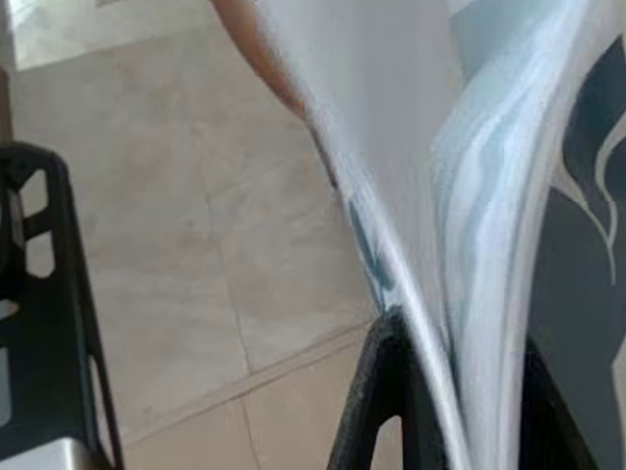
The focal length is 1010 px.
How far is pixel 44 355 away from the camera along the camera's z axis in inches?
22.27

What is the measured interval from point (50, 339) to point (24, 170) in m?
0.139

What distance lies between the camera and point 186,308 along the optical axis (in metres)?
1.423

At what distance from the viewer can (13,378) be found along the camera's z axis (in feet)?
1.847

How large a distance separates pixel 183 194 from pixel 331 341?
41.1cm

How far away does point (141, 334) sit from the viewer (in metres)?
1.439

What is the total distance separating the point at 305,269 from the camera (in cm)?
135.9

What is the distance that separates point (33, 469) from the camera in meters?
0.515

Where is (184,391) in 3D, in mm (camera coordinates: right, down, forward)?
(-170, 209, 1339)

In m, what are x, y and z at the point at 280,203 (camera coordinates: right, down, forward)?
(-0.045, -0.043, 1.449)

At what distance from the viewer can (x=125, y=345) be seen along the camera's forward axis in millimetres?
1445

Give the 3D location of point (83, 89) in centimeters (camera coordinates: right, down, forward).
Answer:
(-40.2, -25.1, 183.4)

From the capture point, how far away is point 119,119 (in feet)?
5.702

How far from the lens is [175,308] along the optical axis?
1.433 m

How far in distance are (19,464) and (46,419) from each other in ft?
0.094
